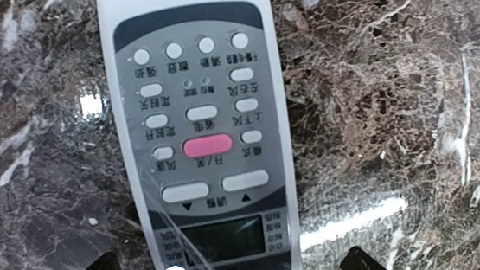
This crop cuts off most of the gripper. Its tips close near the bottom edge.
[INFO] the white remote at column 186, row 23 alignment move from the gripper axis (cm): left 1.4 / up 7.6
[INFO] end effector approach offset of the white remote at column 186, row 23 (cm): 2.3
